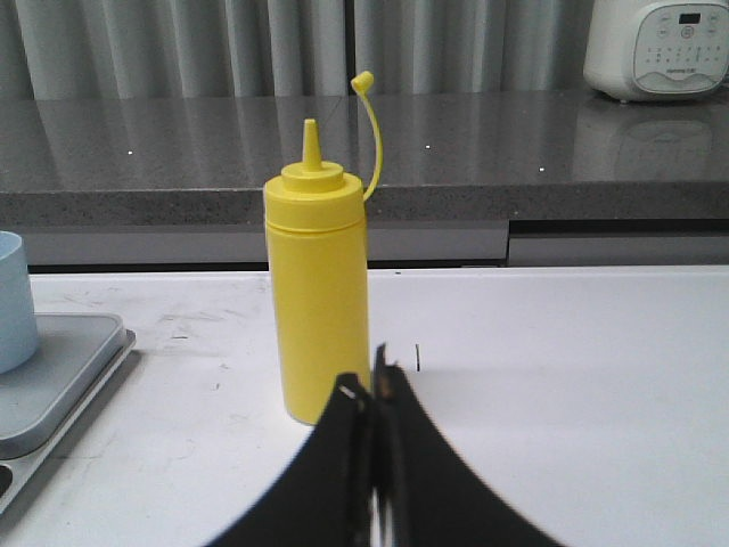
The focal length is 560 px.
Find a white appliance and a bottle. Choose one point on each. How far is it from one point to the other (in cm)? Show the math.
White appliance: pixel (661, 47), depth ~ 82.1 cm
Bottle: pixel (317, 291), depth ~ 33.8 cm
Difference in the image plane ~ 56.6 cm
Depth difference = 82.1 - 33.8 = 48.3 cm
Distance = sqrt(difference in the image plane**2 + depth difference**2) = sqrt(56.6**2 + 48.3**2) = 74.4 cm
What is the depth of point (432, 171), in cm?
61.5
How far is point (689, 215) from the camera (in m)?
0.57
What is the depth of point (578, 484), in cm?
33.0
